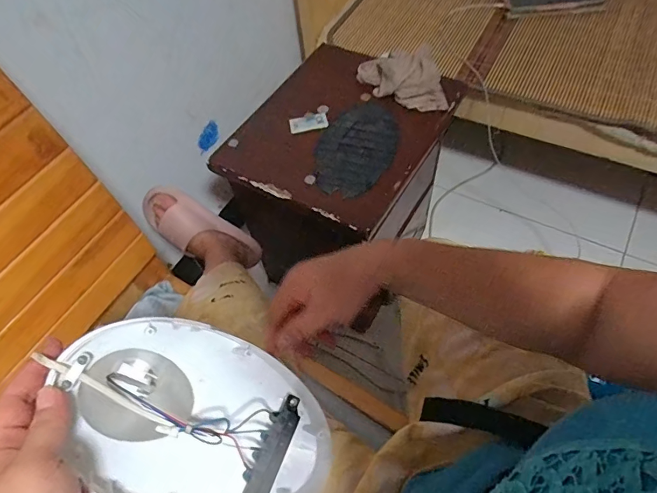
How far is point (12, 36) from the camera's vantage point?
624 mm

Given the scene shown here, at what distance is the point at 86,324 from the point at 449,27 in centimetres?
108.0

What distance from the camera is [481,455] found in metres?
0.412

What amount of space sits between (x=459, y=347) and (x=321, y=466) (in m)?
0.234

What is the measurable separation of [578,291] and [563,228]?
865 mm

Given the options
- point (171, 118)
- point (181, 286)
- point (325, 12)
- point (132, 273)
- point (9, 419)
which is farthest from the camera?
point (325, 12)

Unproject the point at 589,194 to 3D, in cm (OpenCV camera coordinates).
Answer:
(70.2, -14.0, 116.1)

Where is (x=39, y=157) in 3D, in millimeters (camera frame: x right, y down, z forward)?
(-331, -102, 487)

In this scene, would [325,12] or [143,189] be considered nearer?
[143,189]

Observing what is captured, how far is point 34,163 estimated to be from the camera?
0.485 meters

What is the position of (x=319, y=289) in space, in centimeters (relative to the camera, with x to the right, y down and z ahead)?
(-0.8, 3.6, 35.5)

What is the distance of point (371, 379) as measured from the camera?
634 millimetres

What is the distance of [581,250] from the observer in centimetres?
111.4

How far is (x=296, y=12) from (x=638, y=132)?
0.777 meters

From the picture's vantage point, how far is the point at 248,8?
990 millimetres

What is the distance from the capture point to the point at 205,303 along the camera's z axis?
60.9cm

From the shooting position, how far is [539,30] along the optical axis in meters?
0.981

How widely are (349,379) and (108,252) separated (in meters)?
0.397

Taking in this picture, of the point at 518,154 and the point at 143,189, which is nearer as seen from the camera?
the point at 143,189

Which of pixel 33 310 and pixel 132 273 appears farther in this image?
pixel 132 273

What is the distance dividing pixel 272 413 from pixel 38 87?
2.123 feet

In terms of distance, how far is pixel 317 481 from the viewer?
372mm

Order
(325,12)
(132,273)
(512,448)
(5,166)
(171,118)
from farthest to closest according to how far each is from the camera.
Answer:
(325,12) → (171,118) → (132,273) → (5,166) → (512,448)
